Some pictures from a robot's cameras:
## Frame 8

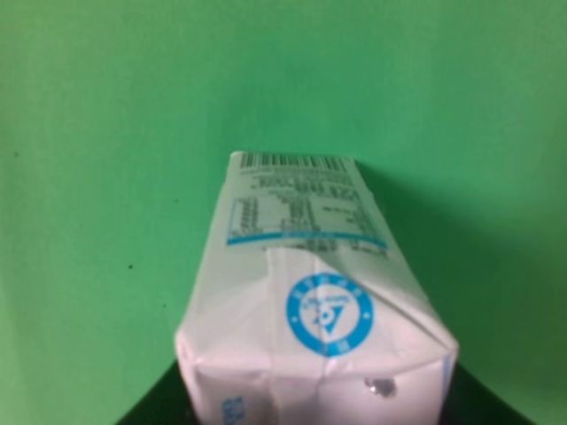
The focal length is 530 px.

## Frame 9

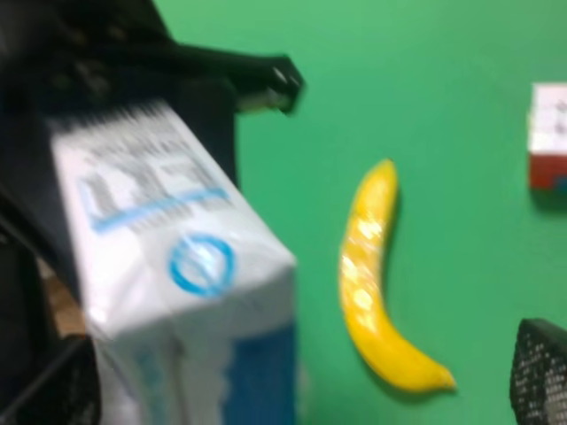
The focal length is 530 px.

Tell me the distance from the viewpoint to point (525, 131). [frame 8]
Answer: 18.4cm
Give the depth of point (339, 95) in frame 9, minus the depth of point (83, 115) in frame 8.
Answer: 30.5cm
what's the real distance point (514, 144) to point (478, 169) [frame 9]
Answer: 3.4cm
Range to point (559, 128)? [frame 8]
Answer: 18.4cm
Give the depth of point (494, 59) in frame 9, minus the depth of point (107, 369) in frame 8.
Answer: 25.7cm
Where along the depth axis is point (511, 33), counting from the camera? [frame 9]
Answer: 47.6cm
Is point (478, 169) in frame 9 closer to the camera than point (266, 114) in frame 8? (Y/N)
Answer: N
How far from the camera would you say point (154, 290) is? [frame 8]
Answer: 20.3cm
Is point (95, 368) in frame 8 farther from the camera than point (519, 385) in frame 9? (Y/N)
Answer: Y
